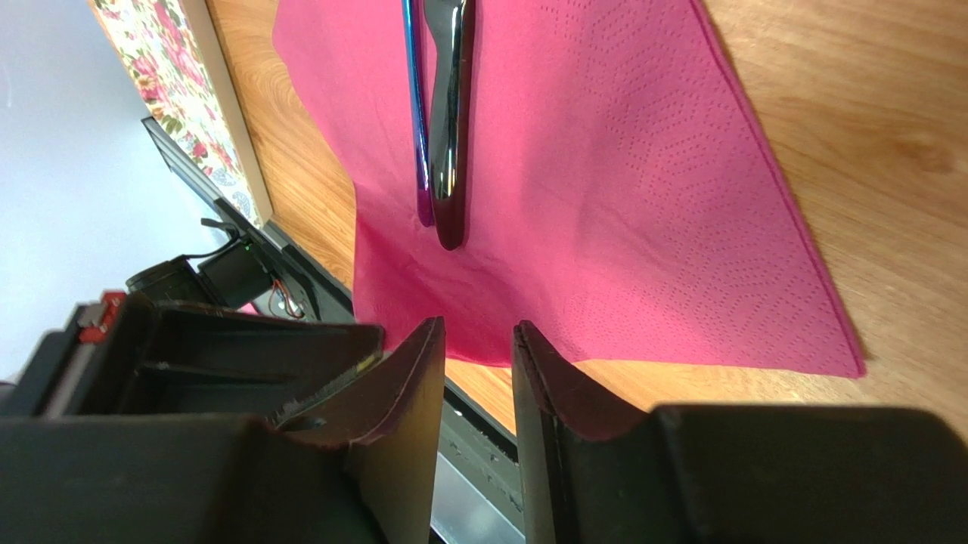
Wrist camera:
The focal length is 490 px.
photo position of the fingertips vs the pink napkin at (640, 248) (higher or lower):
lower
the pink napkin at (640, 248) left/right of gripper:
right
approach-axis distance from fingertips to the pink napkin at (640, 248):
0.019 meters
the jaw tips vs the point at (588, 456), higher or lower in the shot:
higher
